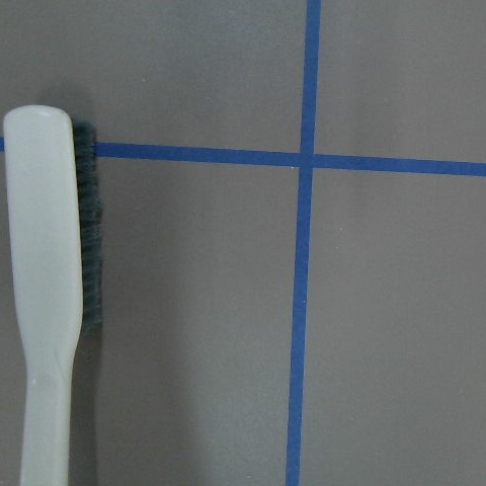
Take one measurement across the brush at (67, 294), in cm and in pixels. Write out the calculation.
Actual span: about 5.6 cm
Endpoints: (15, 297), (99, 293)
Span in the image = sqrt((99 - 15)^2 + (297 - 293)^2) = 84 px
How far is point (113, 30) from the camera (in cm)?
32.1
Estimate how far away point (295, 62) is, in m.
0.335
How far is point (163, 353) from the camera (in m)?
0.334
